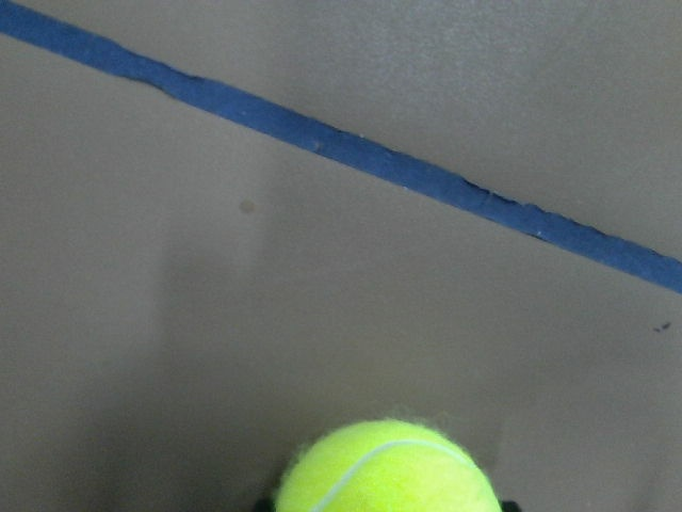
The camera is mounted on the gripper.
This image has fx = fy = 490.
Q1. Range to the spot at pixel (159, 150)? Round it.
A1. 16 centimeters

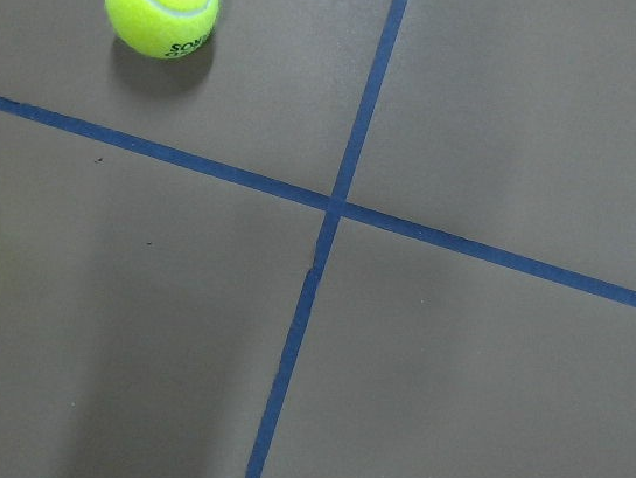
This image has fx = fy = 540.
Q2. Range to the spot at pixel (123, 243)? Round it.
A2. 35 centimeters

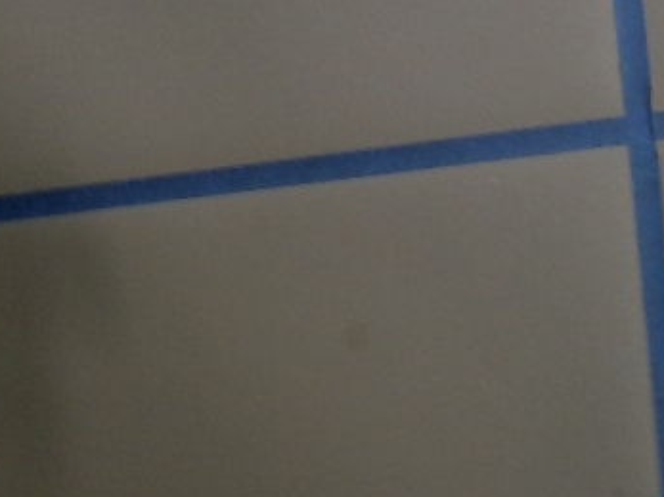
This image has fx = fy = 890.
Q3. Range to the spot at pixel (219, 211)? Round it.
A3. 34 centimeters

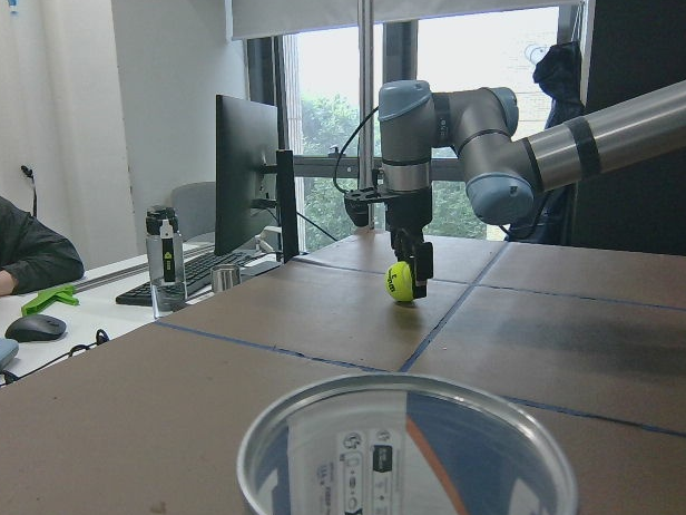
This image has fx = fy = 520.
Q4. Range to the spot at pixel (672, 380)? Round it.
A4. 59 centimeters

